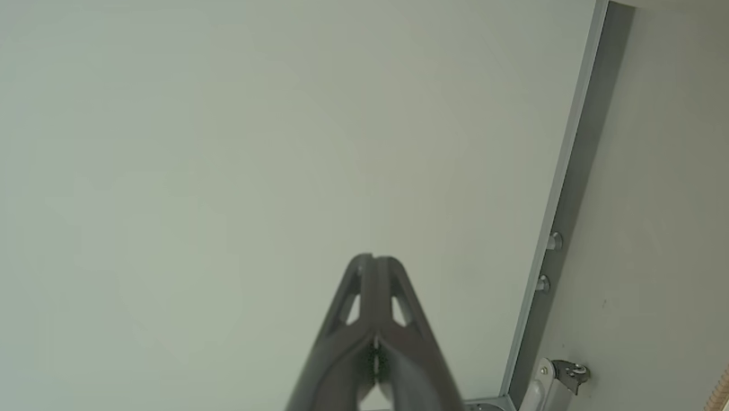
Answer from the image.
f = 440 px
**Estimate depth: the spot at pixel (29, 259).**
Around 66.1 centimeters.

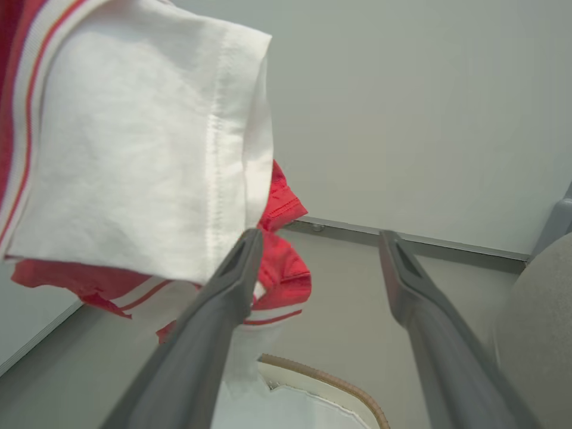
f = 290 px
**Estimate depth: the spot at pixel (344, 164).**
Around 65.2 centimeters.

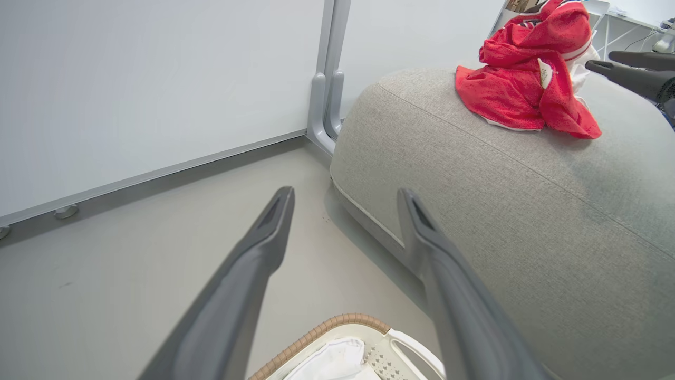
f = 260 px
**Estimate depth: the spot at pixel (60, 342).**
Around 30.7 centimeters.

